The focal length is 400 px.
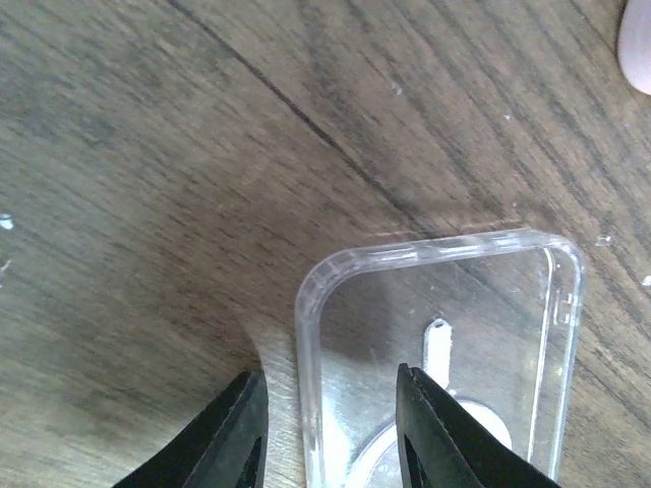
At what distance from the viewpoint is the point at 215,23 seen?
7.5 cm

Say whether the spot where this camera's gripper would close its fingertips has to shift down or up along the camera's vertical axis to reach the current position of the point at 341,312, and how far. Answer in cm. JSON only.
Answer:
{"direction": "up", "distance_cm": 1.9}

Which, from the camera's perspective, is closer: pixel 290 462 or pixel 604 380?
pixel 290 462

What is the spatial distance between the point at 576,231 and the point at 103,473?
136mm

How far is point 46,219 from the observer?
75 mm

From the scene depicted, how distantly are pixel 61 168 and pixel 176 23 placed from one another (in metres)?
0.034

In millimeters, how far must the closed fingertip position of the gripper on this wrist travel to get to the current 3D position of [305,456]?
25

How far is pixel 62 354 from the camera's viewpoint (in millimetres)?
82

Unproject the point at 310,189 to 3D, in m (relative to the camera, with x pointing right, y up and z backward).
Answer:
(-0.004, 0.013, -0.088)

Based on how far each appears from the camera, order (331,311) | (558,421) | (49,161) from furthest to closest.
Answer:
1. (558,421)
2. (331,311)
3. (49,161)

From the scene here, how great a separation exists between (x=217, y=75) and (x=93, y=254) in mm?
43

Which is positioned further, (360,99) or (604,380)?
(604,380)

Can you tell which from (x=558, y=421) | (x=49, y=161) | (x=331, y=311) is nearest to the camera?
(x=49, y=161)

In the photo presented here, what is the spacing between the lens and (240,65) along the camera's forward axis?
78 millimetres

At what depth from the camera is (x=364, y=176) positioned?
90 millimetres

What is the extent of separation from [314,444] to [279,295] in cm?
4.4

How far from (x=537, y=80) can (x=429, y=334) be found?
0.069 meters

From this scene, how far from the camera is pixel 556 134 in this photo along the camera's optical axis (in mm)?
101

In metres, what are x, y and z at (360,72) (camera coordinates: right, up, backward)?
(0.007, 0.037, -0.084)

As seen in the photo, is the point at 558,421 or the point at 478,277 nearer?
the point at 478,277

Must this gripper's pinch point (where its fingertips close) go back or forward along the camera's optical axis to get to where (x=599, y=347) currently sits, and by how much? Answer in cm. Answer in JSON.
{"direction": "forward", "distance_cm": 3.1}

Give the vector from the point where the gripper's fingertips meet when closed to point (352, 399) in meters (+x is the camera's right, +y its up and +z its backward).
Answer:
(0.005, -0.005, -0.010)

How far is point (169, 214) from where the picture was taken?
3.19 inches

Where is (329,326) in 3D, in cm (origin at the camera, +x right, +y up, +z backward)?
(0.0, -1.9, -9.8)

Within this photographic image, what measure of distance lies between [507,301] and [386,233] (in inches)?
1.71

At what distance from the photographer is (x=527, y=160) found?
0.101 metres

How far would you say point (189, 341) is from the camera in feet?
0.292
